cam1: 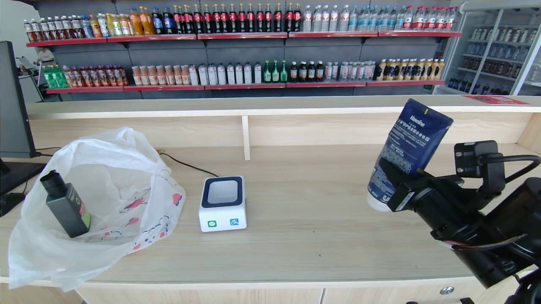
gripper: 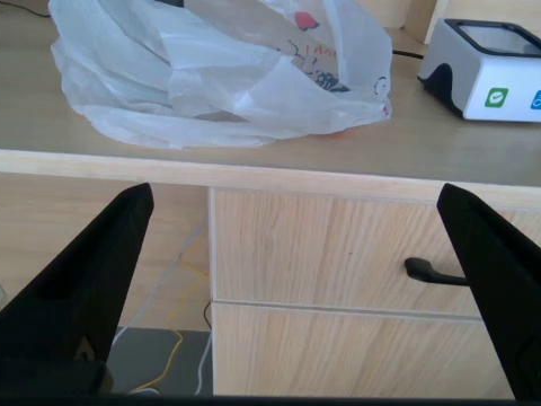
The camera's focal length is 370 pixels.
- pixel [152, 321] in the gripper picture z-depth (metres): 1.133
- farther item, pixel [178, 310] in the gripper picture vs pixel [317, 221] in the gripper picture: pixel [178, 310] in the gripper picture
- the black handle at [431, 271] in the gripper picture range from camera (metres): 0.299
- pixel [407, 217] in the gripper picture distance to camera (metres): 0.279
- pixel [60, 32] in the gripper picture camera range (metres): 0.273
